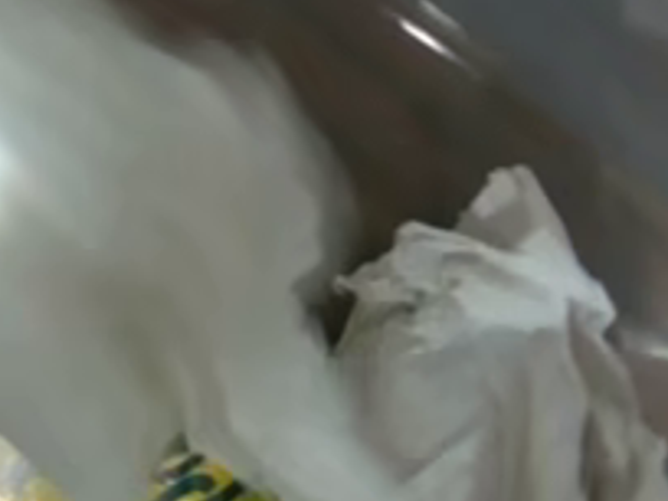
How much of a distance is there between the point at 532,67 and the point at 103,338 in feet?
0.285

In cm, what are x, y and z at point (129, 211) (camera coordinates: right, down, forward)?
(-2.6, -0.5, 13.1)

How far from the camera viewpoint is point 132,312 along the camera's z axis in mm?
133

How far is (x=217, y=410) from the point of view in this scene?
0.138m

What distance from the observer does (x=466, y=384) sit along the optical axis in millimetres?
153

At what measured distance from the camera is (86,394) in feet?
0.431

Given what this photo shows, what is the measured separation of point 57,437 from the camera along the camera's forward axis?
0.131 metres

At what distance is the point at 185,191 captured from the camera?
0.443 feet

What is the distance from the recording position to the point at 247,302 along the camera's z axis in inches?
5.48

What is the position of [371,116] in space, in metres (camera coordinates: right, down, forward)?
(0.005, -0.022, 0.176)

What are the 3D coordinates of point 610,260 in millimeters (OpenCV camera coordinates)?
(44, 1, 186)

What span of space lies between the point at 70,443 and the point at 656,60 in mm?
113

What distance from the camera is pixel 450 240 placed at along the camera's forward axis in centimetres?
15.4

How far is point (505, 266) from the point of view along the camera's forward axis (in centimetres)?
15.3

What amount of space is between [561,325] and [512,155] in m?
0.036

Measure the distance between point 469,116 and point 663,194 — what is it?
0.112ft

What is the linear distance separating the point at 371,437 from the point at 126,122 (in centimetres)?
5.5
